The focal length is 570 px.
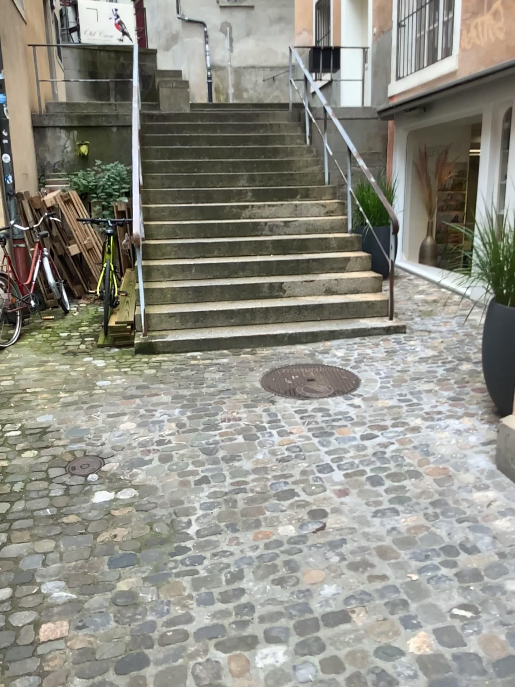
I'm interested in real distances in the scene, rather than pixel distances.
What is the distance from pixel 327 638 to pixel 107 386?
2545 millimetres

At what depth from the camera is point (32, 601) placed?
206 cm

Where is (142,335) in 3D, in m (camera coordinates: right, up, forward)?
(-0.97, 0.00, 4.85)

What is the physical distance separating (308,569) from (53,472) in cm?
145

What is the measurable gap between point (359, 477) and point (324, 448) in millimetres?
347

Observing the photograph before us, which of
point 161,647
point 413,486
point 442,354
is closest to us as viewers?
point 161,647

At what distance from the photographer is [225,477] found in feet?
9.33

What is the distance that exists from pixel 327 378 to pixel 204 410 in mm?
942

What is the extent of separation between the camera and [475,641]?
6.05 feet

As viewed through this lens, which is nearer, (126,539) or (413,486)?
(126,539)

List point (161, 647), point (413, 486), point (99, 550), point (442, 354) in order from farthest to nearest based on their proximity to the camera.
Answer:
point (442, 354) → point (413, 486) → point (99, 550) → point (161, 647)

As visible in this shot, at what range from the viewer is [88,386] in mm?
3980

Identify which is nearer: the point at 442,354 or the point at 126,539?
the point at 126,539

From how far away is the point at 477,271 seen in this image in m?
3.31

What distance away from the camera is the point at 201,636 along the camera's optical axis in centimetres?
191

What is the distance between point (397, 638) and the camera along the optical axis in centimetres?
186

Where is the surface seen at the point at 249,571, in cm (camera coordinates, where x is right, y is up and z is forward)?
(-3, -91, 219)

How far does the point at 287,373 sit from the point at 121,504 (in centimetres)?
181

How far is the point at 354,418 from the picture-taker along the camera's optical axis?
3.43 metres

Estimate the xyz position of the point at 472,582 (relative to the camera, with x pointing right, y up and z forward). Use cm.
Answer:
(79, -91, 210)

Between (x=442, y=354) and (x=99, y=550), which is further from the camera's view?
(x=442, y=354)

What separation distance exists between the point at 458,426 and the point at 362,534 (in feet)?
3.81

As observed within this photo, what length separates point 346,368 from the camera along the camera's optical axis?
4262mm
